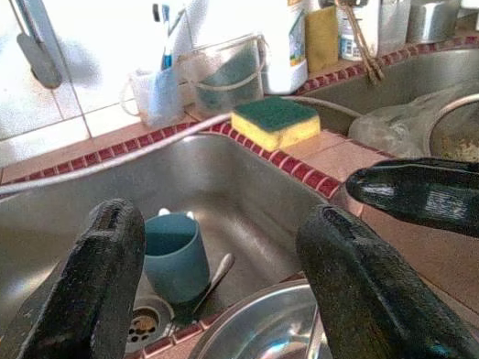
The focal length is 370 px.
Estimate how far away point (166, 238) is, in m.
0.470
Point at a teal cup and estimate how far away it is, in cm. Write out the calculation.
Pixel: (176, 260)
Edges: (163, 215), (184, 301)
Span in pixels = sqrt((184 - 163)^2 + (301 - 215)^2) = 89 px
Physical span: about 10.8 cm
Distance = focal length * physical span / span in pixels = 370 * 10.8 / 89 = 44.9 cm
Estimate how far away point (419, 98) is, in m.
0.624
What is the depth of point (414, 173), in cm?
18.3
